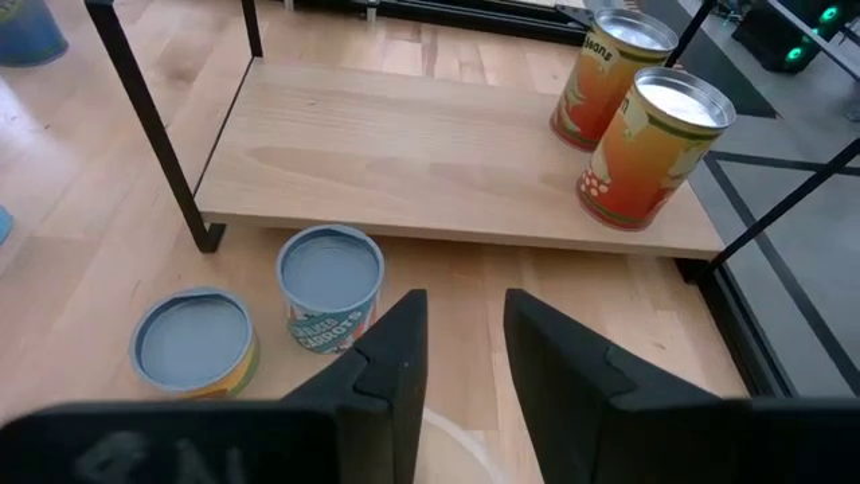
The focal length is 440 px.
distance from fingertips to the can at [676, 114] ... 23.7 cm.
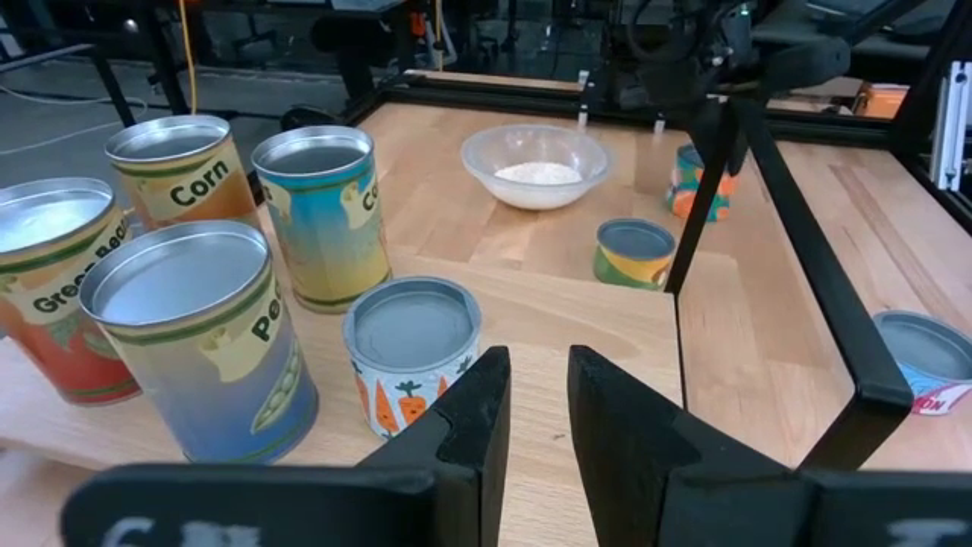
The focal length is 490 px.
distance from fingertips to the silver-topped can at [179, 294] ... 15.2 cm.
